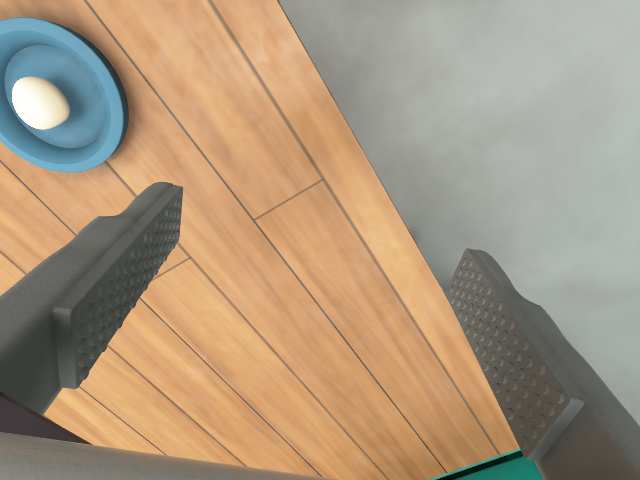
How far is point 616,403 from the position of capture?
0.087 m

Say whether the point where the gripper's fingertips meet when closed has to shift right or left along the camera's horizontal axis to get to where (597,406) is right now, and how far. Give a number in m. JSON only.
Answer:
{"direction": "right", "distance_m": 0.059}

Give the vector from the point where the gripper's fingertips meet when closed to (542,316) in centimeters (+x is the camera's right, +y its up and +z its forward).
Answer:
(6.3, -2.1, -3.3)

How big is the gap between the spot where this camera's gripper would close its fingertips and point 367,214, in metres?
0.381

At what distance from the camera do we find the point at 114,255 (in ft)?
0.303

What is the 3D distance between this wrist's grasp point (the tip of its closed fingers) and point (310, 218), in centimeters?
37.8

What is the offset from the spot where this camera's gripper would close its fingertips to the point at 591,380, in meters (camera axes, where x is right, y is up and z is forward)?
(0.063, -0.032, -0.054)

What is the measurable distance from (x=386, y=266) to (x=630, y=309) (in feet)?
5.193

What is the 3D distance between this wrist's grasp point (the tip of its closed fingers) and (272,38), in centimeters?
35.8

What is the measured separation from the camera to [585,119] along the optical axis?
1.242m

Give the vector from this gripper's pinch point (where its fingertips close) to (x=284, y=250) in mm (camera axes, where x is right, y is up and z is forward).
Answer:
(-51, -13, 400)

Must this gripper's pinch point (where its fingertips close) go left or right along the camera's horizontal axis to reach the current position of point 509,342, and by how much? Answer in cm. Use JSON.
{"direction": "right", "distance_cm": 5.2}

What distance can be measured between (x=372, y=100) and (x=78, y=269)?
123.2cm

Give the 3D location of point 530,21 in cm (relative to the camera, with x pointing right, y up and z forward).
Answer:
(60.2, 62.4, 111.5)

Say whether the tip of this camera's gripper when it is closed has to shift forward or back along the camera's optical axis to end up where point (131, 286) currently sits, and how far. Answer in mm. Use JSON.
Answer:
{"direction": "back", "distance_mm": 42}

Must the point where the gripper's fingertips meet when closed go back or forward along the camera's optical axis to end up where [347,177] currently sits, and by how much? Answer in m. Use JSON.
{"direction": "forward", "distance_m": 0.350}

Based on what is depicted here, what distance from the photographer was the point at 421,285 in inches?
22.58

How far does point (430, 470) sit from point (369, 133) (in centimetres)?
94.0

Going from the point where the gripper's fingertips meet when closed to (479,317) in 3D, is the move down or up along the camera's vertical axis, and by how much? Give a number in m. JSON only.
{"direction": "down", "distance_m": 0.024}

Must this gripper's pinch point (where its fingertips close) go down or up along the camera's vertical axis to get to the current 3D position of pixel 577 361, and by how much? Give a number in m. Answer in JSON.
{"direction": "down", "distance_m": 0.029}
